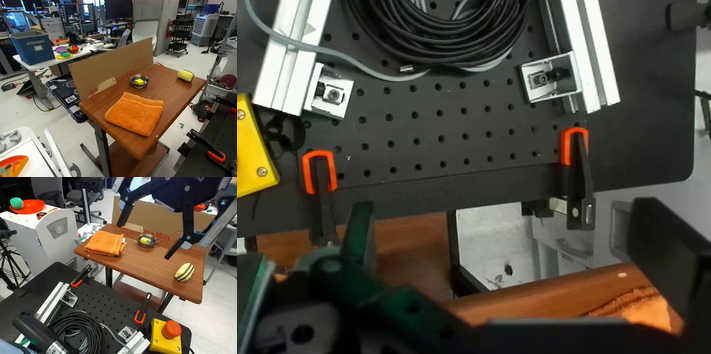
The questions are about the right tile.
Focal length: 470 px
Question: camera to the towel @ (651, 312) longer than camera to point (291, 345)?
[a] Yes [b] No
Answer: a

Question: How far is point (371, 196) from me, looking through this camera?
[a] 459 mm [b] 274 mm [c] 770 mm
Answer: a

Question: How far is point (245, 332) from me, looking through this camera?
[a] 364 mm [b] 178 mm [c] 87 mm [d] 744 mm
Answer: c

